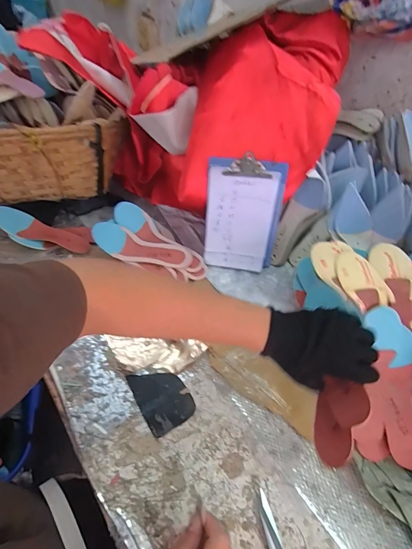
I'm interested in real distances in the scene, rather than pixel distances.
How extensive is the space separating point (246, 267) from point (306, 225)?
0.524ft

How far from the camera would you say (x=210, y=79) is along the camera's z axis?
62.6cm

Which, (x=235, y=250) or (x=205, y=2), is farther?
(x=205, y=2)

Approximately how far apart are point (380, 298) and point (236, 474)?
348 millimetres

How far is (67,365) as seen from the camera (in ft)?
1.719

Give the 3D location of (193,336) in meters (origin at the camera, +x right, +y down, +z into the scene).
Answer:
(-0.015, 0.075, 0.374)

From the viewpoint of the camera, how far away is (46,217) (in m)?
0.823

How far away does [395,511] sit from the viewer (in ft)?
1.256

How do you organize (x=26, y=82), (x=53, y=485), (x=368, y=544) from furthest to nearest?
1. (x=26, y=82)
2. (x=53, y=485)
3. (x=368, y=544)

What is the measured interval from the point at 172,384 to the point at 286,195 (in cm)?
43.0

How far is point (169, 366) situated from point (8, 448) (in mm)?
846

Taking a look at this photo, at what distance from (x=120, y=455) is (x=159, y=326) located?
0.209 m

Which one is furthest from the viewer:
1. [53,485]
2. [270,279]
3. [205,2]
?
[205,2]

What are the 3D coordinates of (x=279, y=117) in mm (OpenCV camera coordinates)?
(142, -299, 645)

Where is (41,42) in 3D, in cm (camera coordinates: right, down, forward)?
(-33.5, -46.9, 70.7)

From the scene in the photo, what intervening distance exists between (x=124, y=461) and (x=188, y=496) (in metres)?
0.098

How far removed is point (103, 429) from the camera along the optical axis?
0.451 m

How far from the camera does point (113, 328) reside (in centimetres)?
36.0

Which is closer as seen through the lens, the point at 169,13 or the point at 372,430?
the point at 372,430

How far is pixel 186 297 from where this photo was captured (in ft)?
1.210

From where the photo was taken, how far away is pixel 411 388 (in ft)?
1.528

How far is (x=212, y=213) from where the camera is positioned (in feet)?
2.206

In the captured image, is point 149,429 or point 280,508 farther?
point 149,429
